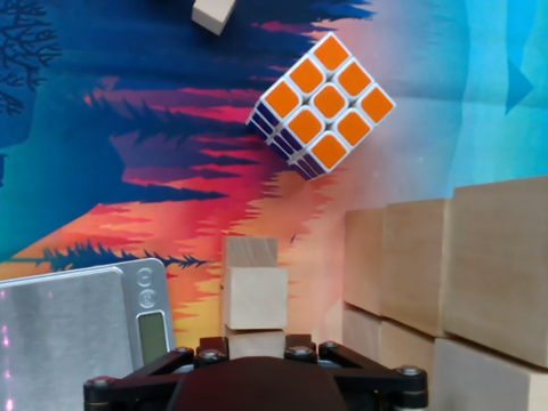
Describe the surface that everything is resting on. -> It is a colourful printed surface, like a cloth, showing dark tree shapes against blue, pink, red and yellow.
So how far away from us is the spot at pixel column 30, row 226 in this picture, in mm? Roughly is fine. Just the number. -> 298
Next: the spot at pixel column 16, row 299 or the spot at pixel column 280, row 179, which is closer to the camera? -> spot at pixel column 16, row 299
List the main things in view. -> There is a puzzle cube, a silver digital scale, several plain wooden blocks and part of a black gripper.
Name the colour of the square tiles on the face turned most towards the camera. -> Bright orange
What's the depth to the spot at pixel column 71, row 250, in mm? Roughly is fine. Just the number. -> 302
Depth reading at the flat silver scale located at column 39, row 331, in mm? Roughly is fine. Just the number. -> 283
